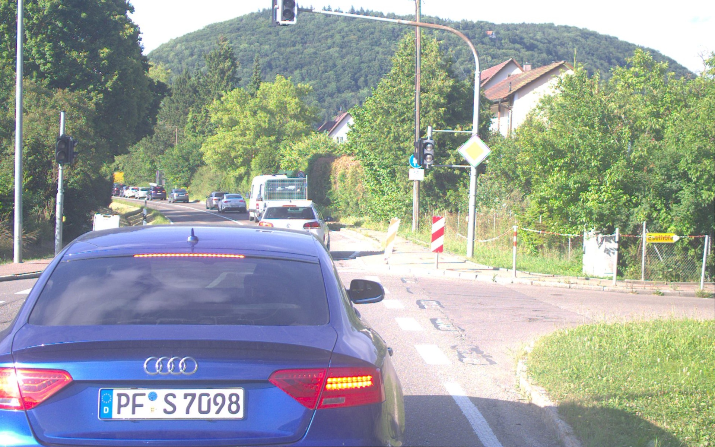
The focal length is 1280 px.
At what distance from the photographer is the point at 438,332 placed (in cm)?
1490

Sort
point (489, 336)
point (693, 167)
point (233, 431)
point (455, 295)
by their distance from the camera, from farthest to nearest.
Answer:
point (693, 167) → point (455, 295) → point (489, 336) → point (233, 431)

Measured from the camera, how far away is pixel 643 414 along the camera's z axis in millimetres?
8608

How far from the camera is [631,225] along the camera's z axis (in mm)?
27292

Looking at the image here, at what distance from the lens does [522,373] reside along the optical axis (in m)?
11.5

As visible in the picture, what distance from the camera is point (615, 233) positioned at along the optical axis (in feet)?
91.5

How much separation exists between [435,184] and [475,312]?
35935mm

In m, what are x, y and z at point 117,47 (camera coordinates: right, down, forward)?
(-12.98, -9.27, 69.60)

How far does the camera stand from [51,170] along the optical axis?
4814cm

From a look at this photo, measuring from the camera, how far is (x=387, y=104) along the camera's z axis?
177ft

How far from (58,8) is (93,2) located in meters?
3.33

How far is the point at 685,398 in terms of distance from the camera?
935cm

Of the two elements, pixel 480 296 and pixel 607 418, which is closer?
pixel 607 418

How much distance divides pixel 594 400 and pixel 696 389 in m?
1.31

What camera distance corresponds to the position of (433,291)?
853 inches

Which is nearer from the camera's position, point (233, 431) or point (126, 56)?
point (233, 431)

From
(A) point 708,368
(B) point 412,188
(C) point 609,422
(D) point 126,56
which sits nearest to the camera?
(C) point 609,422

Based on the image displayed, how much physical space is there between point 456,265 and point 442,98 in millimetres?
25141

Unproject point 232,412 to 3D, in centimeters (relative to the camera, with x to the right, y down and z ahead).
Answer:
(-44, 70, 464)

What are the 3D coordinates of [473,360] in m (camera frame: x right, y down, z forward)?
(1.15, 1.37, 12.39)

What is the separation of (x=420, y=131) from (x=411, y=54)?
3793 millimetres

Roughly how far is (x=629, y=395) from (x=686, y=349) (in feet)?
11.2

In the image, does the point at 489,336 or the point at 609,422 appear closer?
the point at 609,422
